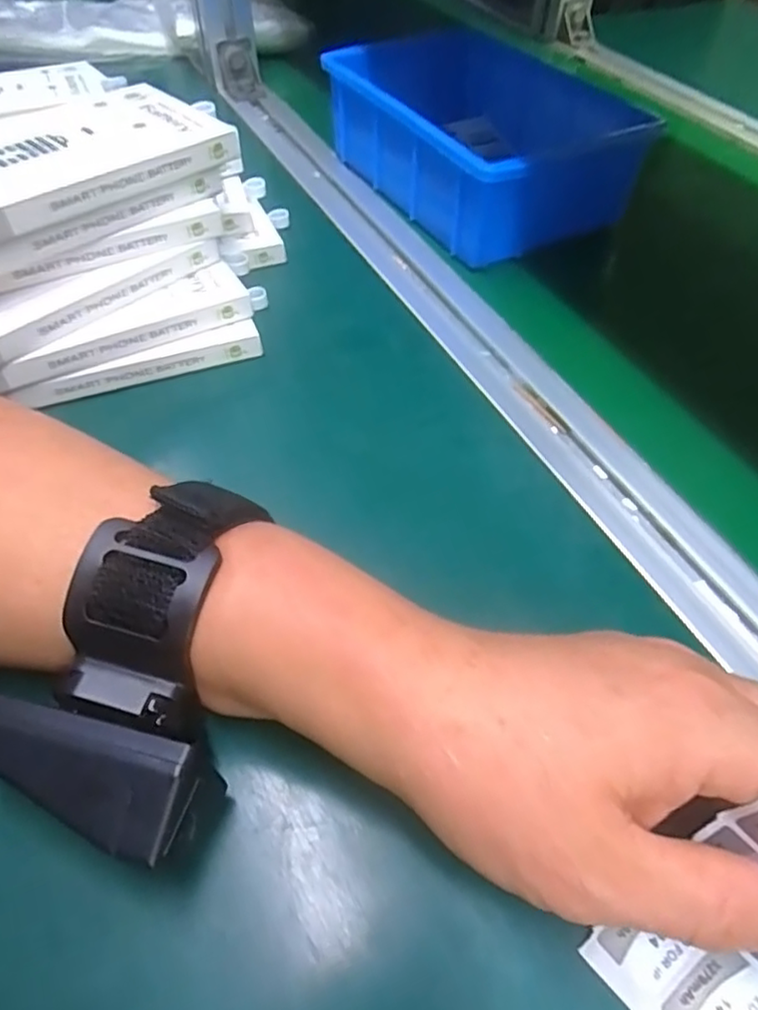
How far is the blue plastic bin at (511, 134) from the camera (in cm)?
42.1
